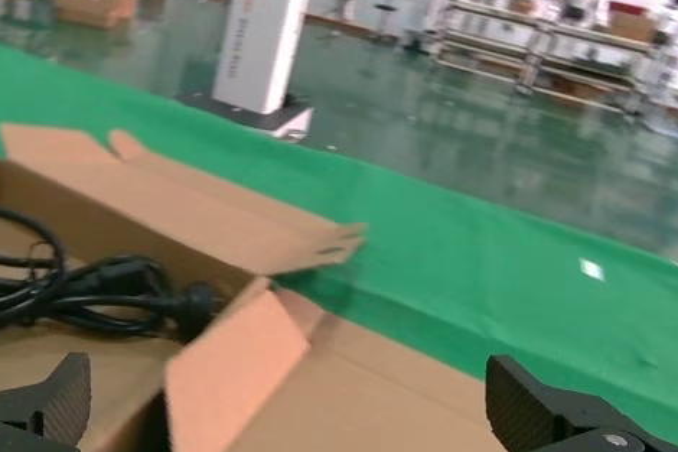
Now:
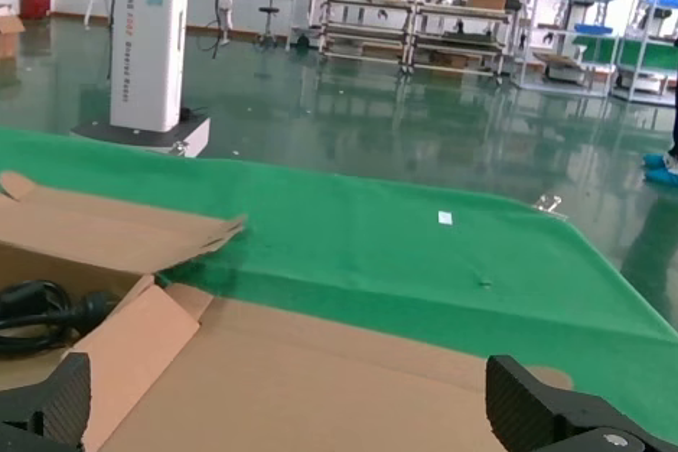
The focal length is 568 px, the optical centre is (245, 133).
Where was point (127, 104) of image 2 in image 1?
[232, 81]
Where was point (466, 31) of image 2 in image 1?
[600, 59]
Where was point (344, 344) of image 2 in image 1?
[476, 405]
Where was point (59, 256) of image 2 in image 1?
[166, 234]
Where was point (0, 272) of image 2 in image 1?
[101, 238]
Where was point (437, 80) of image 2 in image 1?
[556, 107]
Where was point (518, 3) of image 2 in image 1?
[664, 37]
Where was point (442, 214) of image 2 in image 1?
[585, 263]
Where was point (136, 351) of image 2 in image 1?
[243, 367]
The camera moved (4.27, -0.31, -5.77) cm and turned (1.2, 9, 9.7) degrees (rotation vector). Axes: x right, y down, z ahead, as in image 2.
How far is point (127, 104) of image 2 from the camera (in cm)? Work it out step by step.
Match in image 1: (232, 81)
Lens distortion: small
With the camera's turn undone = (232, 81) rotated by (-1.2, -9, -9.7) degrees = (134, 103)
Disparity in x = 134 - 127 = 7 px, too small to triangulate
Depth by eye: about 265.7 cm
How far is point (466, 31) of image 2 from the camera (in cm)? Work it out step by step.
Match in image 1: (600, 59)
Lens distortion: small
With the camera's turn undone = (600, 59) rotated by (-1.2, -9, -9.7) degrees = (471, 29)
Disparity in x = 471 - 466 = 5 px, too small to triangulate
Depth by eye: about 601.3 cm
